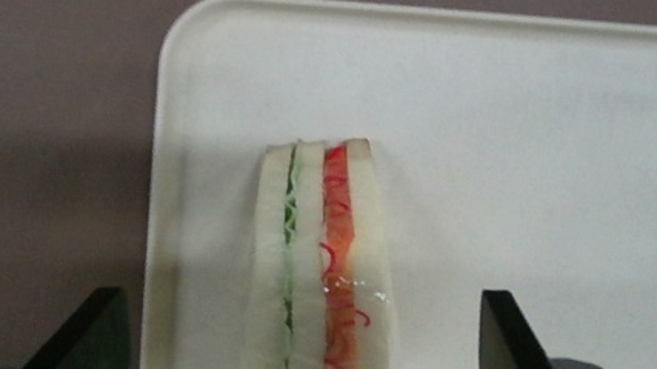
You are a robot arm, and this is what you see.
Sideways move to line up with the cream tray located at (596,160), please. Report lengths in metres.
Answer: Right: 0.129 m.
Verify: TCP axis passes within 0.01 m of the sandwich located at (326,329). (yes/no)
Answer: No.
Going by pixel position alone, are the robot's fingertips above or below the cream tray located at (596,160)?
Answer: Below.
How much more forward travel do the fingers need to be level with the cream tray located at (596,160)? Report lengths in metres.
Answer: 0.123 m.
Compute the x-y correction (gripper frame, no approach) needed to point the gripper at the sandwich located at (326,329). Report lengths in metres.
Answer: Right: 0.003 m, then down: 0.029 m.
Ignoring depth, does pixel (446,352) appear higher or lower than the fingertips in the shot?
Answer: Lower.
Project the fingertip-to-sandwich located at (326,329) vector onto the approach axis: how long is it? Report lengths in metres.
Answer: 0.034 m.
